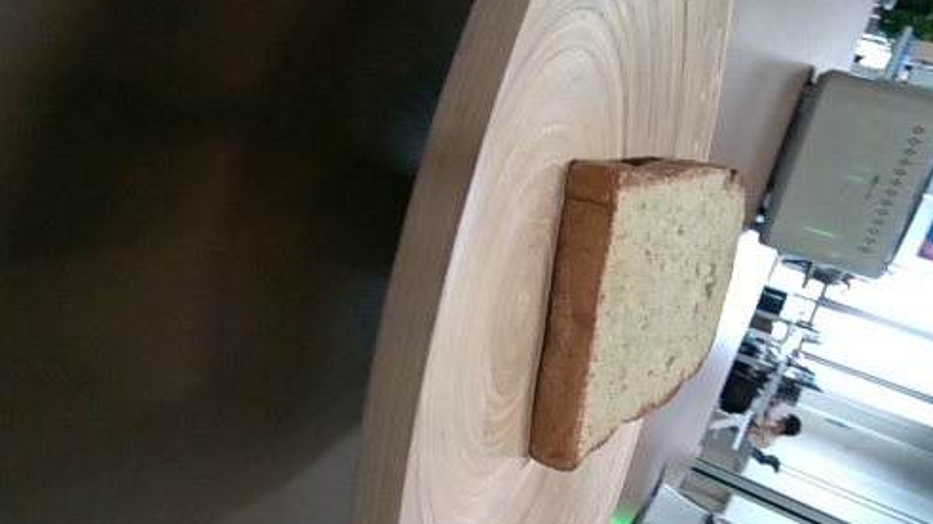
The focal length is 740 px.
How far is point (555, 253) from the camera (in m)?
0.191
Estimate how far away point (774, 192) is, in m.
1.009
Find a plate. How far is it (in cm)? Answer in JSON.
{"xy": [572, 107], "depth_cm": 17.8}
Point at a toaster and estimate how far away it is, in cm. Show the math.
Pixel: (865, 145)
Opposite edges: (816, 265), (890, 80)
Apparent span = √((890 - 816)² + (265 - 80)²) = 199 px
Actual span ≈ 24.2 cm
Depth = focal length × actual span / apparent span = 740 × 24.2 / 199 = 90.0 cm
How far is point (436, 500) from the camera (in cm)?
16.9
